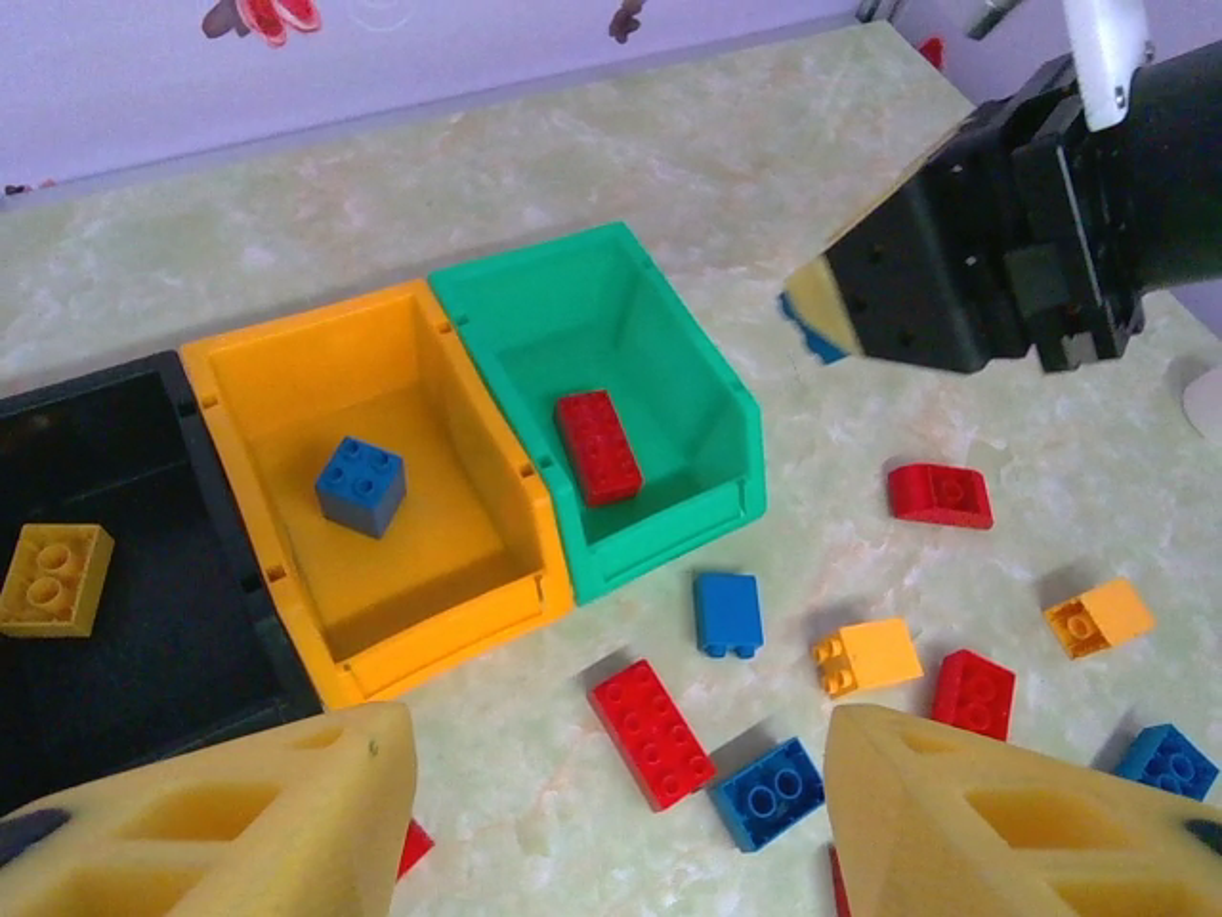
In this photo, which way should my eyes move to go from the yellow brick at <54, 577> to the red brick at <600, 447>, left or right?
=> right
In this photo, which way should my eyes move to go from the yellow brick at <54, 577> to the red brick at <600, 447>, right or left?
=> right
